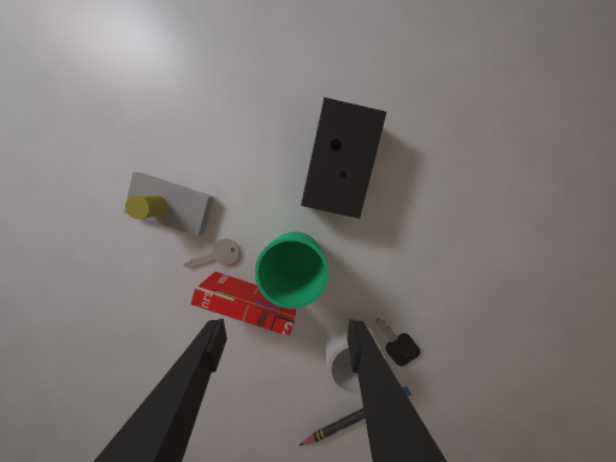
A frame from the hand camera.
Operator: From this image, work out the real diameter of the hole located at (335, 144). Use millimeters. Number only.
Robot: 9
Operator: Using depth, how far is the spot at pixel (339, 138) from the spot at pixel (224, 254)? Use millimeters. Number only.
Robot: 141
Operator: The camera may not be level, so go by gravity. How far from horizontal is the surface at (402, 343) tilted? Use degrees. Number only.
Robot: 1
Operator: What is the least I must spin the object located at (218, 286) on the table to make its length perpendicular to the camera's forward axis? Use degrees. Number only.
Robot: 19
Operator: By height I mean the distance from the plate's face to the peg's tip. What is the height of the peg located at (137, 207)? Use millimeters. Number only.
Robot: 26
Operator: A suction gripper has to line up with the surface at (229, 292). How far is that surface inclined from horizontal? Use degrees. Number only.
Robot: 89
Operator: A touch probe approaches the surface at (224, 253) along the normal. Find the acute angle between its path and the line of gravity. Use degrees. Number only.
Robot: 1
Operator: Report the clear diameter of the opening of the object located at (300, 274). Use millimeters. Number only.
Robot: 46
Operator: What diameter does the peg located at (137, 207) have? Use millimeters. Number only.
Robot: 18
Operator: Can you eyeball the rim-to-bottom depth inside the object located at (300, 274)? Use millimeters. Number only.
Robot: 54
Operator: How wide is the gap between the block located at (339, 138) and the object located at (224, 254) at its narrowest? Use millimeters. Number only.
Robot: 70
